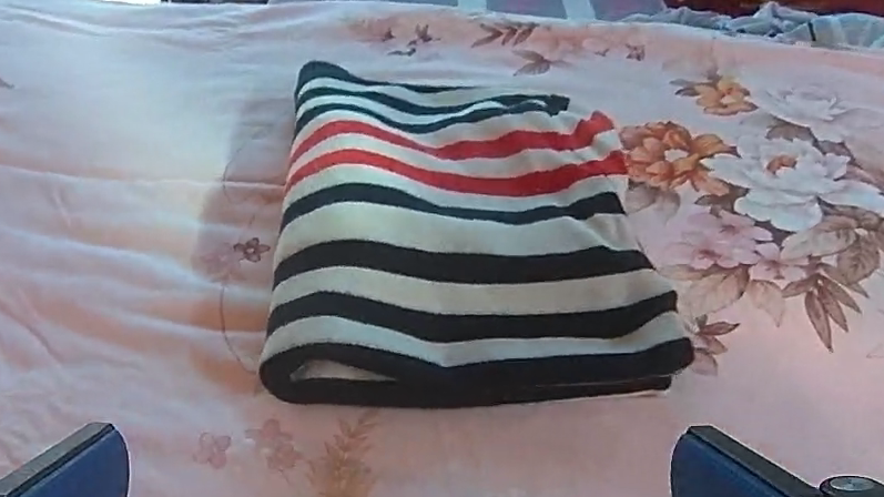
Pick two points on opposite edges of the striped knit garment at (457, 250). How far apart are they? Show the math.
Actual size ≈ 21.1 cm
Edge pixels: (278, 228), (663, 276)
Apparent size = sqrt((663 - 278)^2 + (276 - 228)^2) = 388 px
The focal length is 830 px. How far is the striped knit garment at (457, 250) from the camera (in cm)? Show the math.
Depth = focal length * actual size / apparent size = 830 * 21.1 / 388 = 45.1 cm
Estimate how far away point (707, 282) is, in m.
0.49
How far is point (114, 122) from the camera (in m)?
0.62
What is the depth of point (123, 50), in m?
0.72
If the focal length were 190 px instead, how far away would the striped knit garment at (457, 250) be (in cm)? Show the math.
Depth = focal length * actual size / apparent size = 190 * 21.1 / 388 = 10.3 cm
